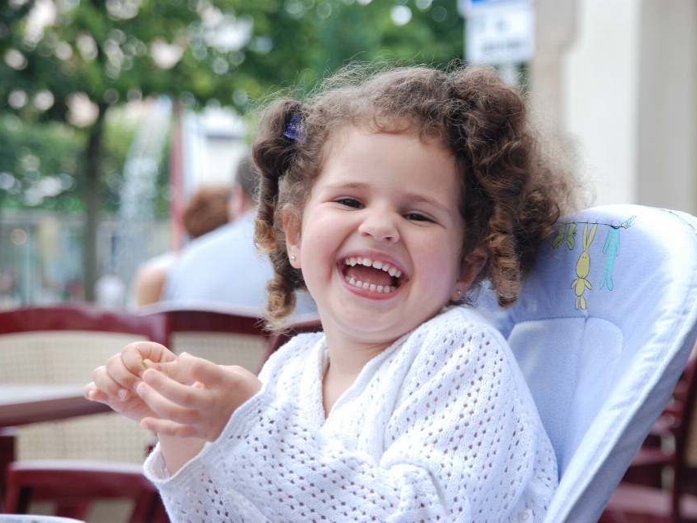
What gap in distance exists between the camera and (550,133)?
1.70 m

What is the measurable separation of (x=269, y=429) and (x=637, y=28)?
454 cm

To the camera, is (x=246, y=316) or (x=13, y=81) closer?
(x=246, y=316)

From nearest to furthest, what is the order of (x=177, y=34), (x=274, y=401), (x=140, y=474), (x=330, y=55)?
(x=274, y=401), (x=140, y=474), (x=330, y=55), (x=177, y=34)

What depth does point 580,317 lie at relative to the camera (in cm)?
139

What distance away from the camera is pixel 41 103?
10154 millimetres

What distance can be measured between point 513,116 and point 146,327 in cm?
141

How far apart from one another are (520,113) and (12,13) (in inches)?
286

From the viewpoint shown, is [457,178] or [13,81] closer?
[457,178]

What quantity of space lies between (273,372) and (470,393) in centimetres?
49

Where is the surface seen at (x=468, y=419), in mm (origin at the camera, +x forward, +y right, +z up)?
(1198, 173, -228)

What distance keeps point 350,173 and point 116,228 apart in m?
14.4

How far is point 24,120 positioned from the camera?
33.1 feet

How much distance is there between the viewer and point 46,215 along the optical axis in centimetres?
1340

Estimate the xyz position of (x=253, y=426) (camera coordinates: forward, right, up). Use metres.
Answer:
(1.17, -0.13, -0.23)

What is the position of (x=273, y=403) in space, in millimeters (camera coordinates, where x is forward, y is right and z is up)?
(1193, -107, -204)

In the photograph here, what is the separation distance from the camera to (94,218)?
11055mm

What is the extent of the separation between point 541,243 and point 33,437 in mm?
1865

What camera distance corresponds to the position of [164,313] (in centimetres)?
250

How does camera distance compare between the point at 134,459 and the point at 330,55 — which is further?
the point at 330,55

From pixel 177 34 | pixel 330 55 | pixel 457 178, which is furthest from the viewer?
pixel 177 34

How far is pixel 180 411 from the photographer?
1112 millimetres

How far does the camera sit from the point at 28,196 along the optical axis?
2757 centimetres
